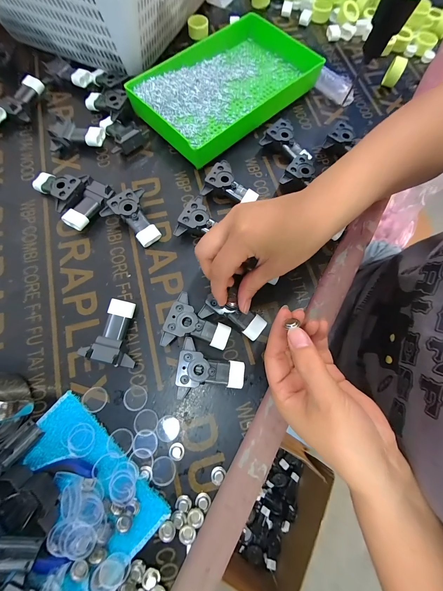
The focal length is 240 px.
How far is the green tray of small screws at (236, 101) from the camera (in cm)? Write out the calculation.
Endpoints: (153, 130), (287, 34)
Actual span ≈ 23.3 cm
Span in pixels = √((287 − 153)² + (130 − 34)²) = 165 px
Distance from the camera = focal length × actual span ÷ span in pixels = 240 × 23.3 ÷ 165 = 33.9 cm
